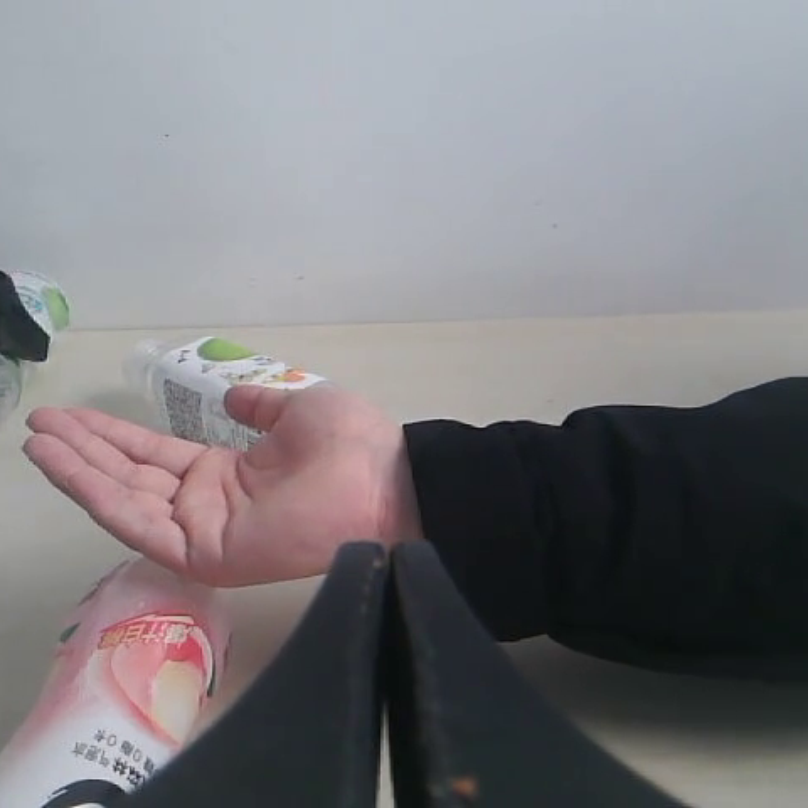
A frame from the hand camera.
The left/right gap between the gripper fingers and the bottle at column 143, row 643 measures 8.7 centimetres to the left.
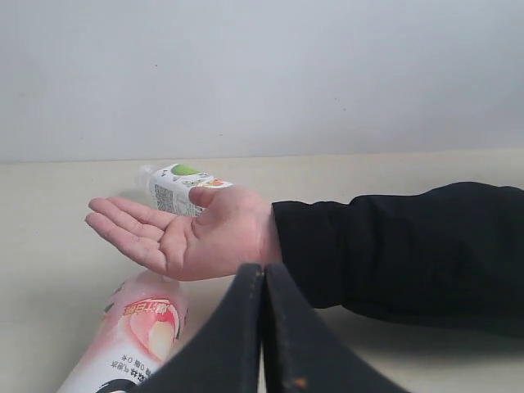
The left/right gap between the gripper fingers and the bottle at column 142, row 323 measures 8.7 centimetres to the left.
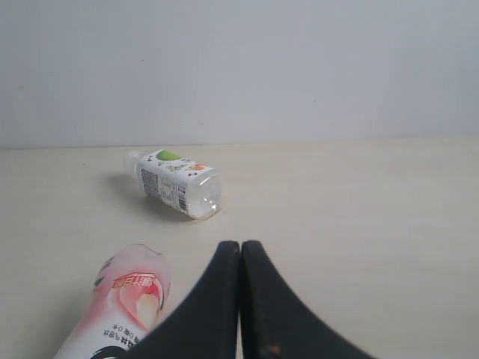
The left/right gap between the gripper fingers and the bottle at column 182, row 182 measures 6.6 centimetres to the left.
